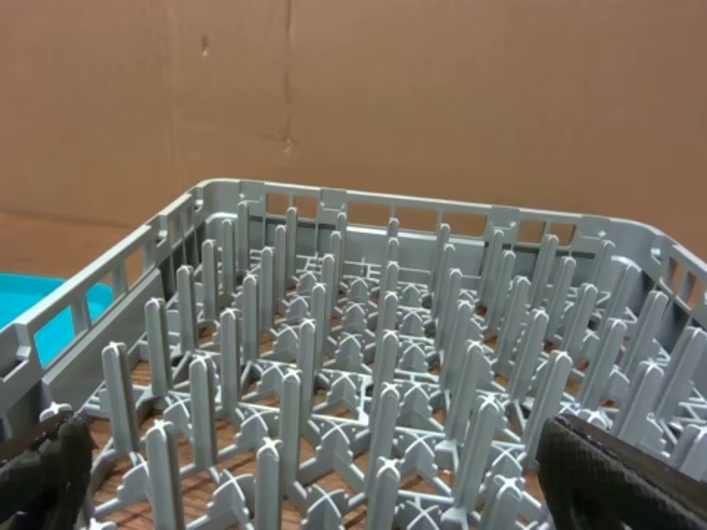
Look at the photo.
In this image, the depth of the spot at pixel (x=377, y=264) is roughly 19.6in.
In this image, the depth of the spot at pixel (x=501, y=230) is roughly 19.4in.
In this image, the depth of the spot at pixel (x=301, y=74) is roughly 21.5in.
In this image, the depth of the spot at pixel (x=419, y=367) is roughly 15.8in.
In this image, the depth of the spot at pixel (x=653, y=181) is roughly 21.9in.
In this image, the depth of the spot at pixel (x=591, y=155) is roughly 21.7in.
